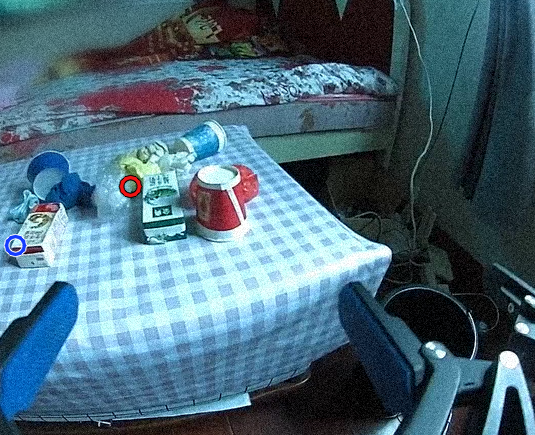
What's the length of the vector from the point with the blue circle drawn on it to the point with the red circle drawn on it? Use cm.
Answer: 20.9 centimeters
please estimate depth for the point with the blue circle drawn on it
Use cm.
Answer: 29.5 centimeters
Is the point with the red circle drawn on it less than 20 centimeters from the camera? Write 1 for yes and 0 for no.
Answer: 0
